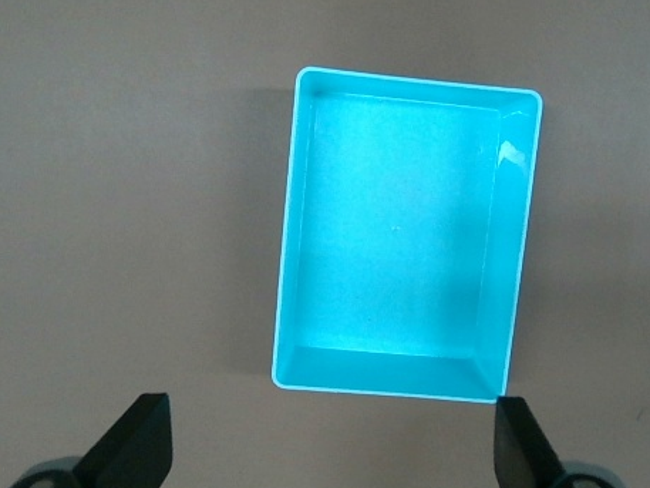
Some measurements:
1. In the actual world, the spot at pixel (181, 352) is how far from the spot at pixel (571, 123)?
The distance from the spot at pixel (181, 352) to the spot at pixel (571, 123) is 21.1 inches.
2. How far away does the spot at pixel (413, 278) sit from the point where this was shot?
In this image, the depth of the spot at pixel (413, 278) is roughly 25.7 inches.
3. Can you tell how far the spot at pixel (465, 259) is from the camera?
Seen from the camera, the spot at pixel (465, 259) lies at a depth of 25.6 inches.
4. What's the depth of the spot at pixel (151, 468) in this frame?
Along the camera's viewing axis, the spot at pixel (151, 468) is 5.8 inches out.
